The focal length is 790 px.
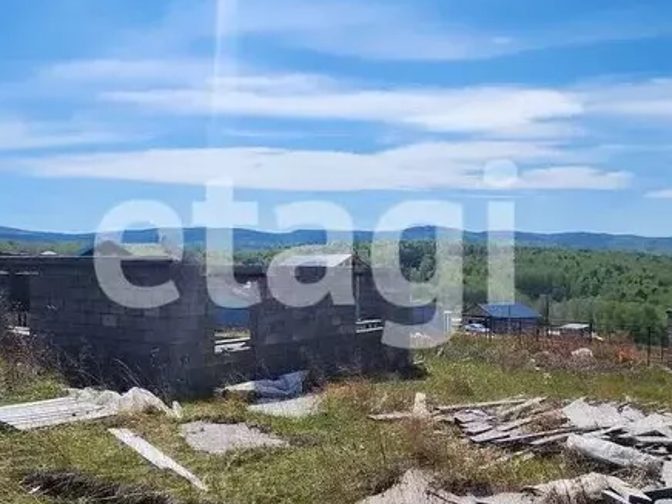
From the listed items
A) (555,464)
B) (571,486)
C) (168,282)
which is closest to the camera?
(571,486)

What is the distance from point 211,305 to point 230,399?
136cm

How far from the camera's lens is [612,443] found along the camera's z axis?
825 centimetres

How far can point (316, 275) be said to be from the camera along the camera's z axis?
526 inches

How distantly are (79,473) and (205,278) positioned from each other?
4892 mm

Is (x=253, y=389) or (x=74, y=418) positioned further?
(x=253, y=389)

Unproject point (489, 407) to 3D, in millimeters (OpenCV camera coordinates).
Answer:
(2053, 2116, 10775)

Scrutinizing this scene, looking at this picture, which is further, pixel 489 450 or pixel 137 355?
pixel 137 355

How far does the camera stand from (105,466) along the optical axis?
20.5 feet

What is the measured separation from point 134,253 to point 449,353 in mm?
8929

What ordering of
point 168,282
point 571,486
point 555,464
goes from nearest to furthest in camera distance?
point 571,486 < point 555,464 < point 168,282

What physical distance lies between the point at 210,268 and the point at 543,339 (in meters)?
14.4

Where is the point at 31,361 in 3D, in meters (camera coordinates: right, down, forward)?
(-4.24, 1.54, 10.87)

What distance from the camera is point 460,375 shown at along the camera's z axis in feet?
48.2

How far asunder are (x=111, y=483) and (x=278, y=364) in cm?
646

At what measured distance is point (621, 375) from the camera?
16.6 metres

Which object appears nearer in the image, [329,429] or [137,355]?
[329,429]

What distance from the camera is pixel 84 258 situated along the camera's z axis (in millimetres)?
12333

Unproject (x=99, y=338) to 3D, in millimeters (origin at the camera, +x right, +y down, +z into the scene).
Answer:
(-3280, 1210, 10852)

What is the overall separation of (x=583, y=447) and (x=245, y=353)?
203 inches

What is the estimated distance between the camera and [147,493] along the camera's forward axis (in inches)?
220

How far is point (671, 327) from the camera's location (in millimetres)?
21721

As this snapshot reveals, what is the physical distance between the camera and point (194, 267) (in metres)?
10.4
